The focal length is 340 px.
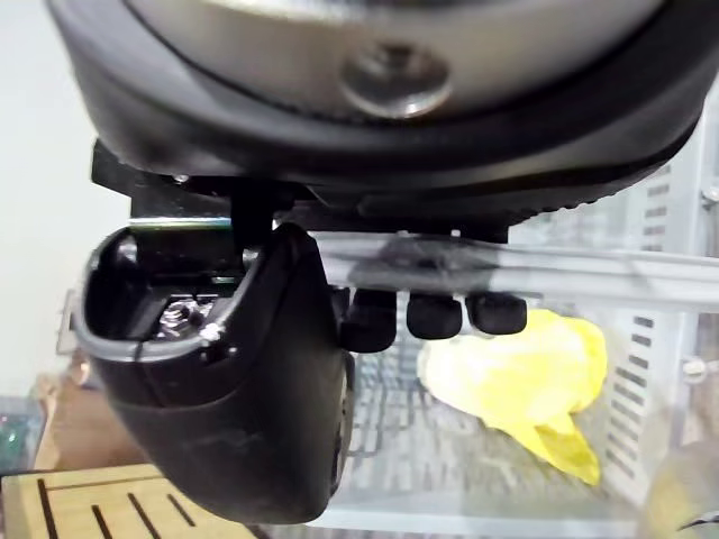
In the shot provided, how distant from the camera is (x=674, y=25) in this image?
0.04 metres

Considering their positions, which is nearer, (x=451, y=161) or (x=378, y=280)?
(x=451, y=161)

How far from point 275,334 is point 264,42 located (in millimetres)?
44

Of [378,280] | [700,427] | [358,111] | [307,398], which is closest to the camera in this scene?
[358,111]

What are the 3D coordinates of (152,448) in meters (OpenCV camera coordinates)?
(-0.038, 0.031, 0.060)

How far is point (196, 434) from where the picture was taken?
0.190 feet

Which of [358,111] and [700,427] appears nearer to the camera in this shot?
[358,111]

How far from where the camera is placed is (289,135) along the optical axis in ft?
0.16

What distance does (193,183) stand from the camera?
0.06 meters

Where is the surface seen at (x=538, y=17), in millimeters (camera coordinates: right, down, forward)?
(19, -29, 38)

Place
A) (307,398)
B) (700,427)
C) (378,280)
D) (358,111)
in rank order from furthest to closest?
(700,427) → (378,280) → (307,398) → (358,111)

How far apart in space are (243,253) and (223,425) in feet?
0.10

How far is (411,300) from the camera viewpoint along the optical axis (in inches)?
4.61

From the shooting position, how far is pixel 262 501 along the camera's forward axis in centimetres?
7.2

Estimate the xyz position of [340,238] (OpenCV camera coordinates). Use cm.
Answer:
(-0.8, -1.1, 10.0)

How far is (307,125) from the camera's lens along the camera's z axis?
0.05m

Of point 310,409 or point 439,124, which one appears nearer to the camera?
point 439,124

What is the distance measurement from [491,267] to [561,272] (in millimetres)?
23

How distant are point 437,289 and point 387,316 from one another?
0.02 metres

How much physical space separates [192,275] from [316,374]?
0.113ft

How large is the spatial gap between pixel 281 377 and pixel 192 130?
44 millimetres

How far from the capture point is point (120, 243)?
0.06 metres

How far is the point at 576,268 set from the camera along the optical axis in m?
0.11
